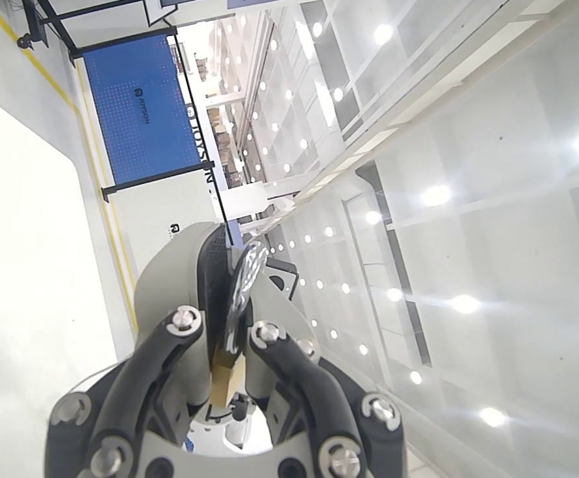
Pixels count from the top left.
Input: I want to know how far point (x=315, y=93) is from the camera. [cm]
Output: 760.5cm.
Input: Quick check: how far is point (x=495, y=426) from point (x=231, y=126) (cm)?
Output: Straight line: 892.5cm.
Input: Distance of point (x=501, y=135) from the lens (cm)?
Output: Somewhere near 493.9cm.
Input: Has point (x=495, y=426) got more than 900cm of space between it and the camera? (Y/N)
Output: N
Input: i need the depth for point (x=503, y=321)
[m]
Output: About 5.417m from the camera.
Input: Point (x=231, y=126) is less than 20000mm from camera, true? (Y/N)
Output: Y
